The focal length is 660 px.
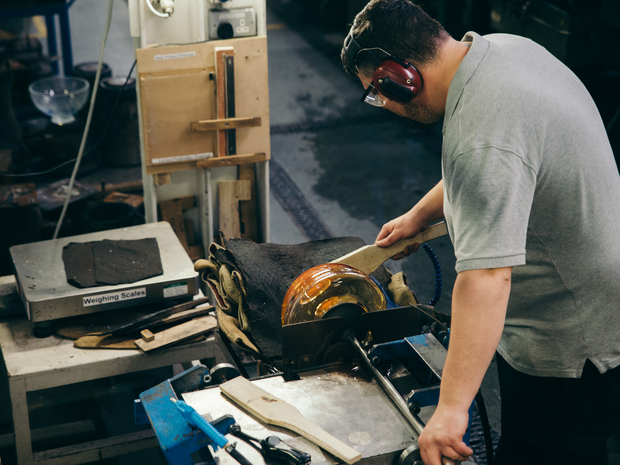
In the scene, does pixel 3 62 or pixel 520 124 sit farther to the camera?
pixel 3 62

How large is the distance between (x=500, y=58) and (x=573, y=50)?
3269 mm

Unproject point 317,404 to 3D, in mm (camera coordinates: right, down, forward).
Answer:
(17, 371, 1414)

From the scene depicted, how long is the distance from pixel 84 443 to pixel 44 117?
3.20 meters

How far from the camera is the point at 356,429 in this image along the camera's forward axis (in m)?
1.34

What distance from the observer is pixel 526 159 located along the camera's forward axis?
121 centimetres

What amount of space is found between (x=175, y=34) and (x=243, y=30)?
277mm

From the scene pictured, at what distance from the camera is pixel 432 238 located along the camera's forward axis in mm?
1930

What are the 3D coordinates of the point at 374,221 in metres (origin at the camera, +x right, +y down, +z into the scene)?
(0.41, -0.07, 4.17)

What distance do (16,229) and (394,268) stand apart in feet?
6.53

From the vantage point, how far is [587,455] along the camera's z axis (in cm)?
157

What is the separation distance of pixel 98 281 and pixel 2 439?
710 millimetres

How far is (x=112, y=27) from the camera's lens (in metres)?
8.04

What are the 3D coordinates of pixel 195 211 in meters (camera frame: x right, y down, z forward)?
(-0.54, -0.10, 3.11)

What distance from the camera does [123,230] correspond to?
8.59 feet

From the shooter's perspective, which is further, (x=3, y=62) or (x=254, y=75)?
(x=3, y=62)

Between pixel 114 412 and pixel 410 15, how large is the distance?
81.3 inches

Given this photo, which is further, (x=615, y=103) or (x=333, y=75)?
(x=333, y=75)

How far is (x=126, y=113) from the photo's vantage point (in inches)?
161

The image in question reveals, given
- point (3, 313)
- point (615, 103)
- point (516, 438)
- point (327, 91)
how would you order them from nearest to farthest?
1. point (516, 438)
2. point (3, 313)
3. point (615, 103)
4. point (327, 91)

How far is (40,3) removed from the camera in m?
4.90

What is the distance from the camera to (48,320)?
2176mm

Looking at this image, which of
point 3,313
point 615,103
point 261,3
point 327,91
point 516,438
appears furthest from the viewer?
point 327,91
